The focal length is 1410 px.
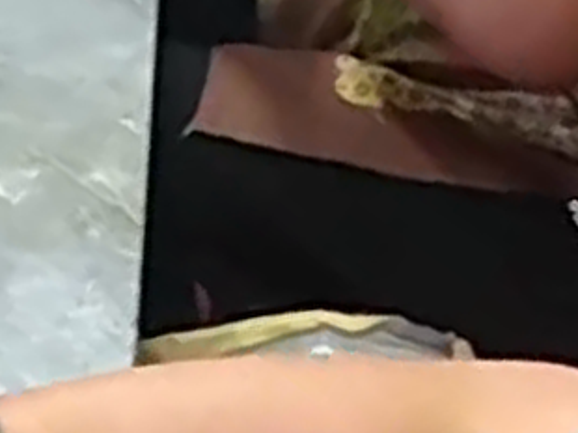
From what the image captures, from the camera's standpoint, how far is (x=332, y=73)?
862 mm

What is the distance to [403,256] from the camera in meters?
0.86

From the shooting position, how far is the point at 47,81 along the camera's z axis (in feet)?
1.98

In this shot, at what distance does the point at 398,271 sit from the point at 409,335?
105mm

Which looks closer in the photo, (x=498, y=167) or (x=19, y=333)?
(x=19, y=333)

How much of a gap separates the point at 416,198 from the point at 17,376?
0.41m

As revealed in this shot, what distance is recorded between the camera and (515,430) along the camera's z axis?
1.034 ft

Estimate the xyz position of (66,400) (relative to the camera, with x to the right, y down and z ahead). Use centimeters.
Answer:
(-4.7, 3.8, 29.6)

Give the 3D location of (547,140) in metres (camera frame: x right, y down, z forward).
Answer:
(0.146, -0.043, 0.818)

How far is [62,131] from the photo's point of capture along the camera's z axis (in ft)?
1.89

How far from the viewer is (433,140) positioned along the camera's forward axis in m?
0.84

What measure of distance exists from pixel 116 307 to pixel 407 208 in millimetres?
369

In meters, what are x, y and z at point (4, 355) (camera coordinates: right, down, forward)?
(-0.098, 0.048, 0.484)

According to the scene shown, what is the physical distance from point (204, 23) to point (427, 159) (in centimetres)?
21.3

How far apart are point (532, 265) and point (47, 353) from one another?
43.8cm

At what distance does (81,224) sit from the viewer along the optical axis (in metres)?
0.54

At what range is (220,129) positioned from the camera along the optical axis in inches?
33.15

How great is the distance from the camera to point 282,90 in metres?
0.86

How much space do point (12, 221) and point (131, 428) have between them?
259 mm
